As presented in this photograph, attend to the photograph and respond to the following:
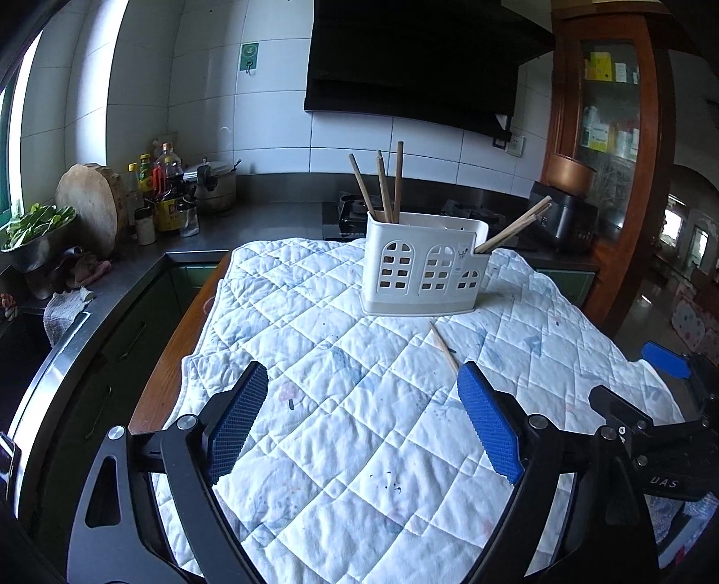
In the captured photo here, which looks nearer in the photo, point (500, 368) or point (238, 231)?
point (500, 368)

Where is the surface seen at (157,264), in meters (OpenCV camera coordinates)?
(-0.525, -0.067, 0.564)

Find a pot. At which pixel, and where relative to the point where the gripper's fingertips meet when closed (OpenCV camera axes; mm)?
(216, 186), offset (-509, -398, 689)

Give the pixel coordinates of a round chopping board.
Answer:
(91, 204)

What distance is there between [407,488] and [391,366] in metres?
0.16

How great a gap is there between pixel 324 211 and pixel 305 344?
684mm

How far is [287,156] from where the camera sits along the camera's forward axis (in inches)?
39.82

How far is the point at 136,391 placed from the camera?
1.432ft

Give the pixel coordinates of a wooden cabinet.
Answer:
[607,113]

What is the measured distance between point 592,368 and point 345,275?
0.47 m

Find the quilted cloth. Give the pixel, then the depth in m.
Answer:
[314,314], 0.405 m

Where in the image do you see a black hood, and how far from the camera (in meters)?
(417, 63), 0.781 meters

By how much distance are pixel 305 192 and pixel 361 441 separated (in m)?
1.03

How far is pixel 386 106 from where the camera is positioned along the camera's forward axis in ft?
2.95

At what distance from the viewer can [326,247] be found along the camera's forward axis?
0.62 m

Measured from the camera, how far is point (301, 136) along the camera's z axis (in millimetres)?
976

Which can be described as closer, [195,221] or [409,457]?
[409,457]

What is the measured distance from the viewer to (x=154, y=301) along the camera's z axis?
1.818ft

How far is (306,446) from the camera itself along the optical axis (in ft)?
0.74

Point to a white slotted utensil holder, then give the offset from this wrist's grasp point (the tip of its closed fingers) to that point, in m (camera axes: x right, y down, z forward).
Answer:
(422, 273), offset (0.085, -0.059, 0.255)

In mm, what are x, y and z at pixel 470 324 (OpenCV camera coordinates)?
(170, 53, 412)

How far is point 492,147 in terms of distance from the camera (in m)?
1.08

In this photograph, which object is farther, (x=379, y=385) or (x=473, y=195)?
(x=473, y=195)
